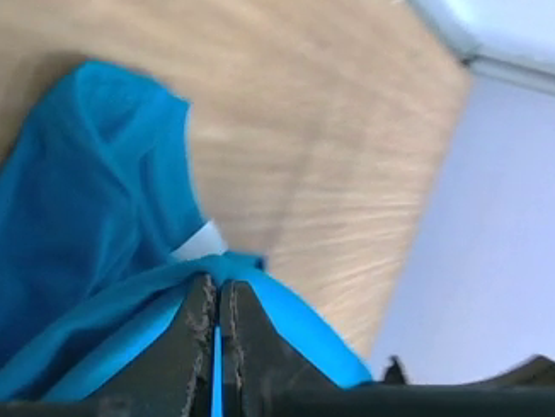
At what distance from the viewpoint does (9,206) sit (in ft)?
0.62

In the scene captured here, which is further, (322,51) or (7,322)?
(322,51)

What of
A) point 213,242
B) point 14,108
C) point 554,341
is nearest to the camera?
point 14,108

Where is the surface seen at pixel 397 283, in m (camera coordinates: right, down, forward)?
(0.141, 0.088, 0.801)

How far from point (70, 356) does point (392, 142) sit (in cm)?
40.1

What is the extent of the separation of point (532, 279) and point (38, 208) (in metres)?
0.67

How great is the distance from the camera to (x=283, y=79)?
32.6cm

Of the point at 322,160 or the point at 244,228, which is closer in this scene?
the point at 244,228

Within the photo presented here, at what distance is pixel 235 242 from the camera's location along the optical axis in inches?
13.60

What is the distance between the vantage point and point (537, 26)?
1.860 feet

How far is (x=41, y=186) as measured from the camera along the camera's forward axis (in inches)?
7.66

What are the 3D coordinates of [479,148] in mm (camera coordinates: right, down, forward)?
(230, -68, 779)

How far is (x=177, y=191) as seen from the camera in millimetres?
261

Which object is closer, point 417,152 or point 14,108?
point 14,108

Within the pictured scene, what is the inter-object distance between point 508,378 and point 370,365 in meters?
0.48

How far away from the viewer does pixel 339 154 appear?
440mm

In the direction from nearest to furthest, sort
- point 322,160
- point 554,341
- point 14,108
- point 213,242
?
point 14,108
point 213,242
point 322,160
point 554,341

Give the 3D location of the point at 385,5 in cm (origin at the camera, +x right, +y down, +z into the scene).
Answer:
(6.6, -12.4, 41.3)

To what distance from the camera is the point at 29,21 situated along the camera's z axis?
0.18 m

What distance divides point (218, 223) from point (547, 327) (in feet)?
1.83

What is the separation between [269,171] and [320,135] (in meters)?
0.06

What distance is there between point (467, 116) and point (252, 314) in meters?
0.72

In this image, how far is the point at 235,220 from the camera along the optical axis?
1.102 ft
